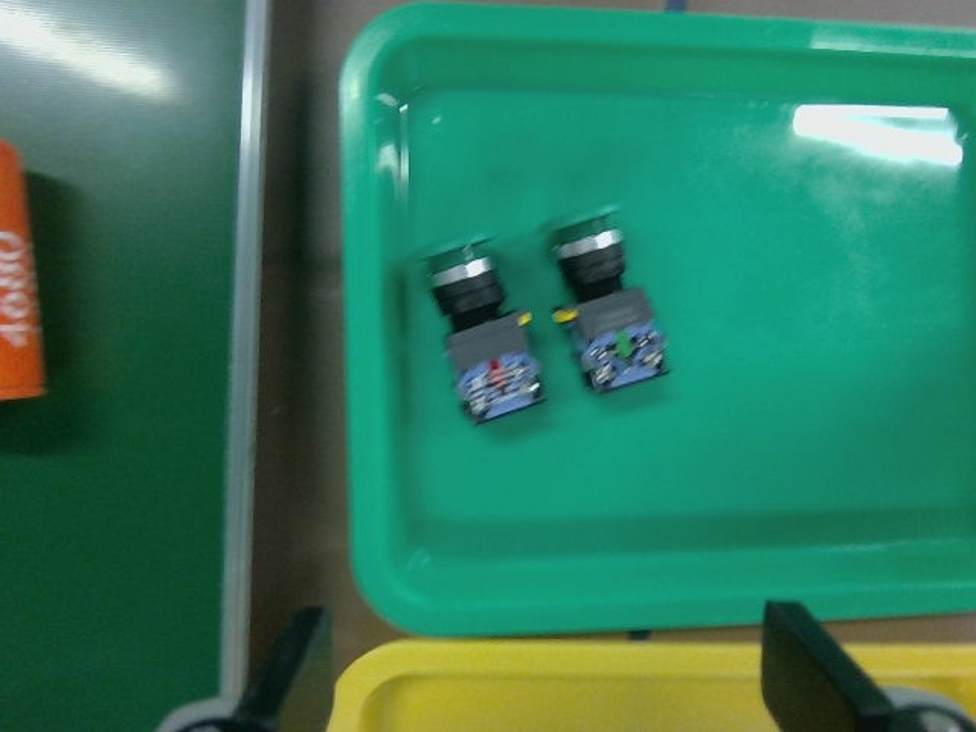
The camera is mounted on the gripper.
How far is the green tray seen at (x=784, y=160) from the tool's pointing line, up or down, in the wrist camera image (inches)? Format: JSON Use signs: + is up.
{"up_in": 5.5}
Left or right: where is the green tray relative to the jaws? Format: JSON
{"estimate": "right"}
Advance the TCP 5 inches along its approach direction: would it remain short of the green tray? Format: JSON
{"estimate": true}
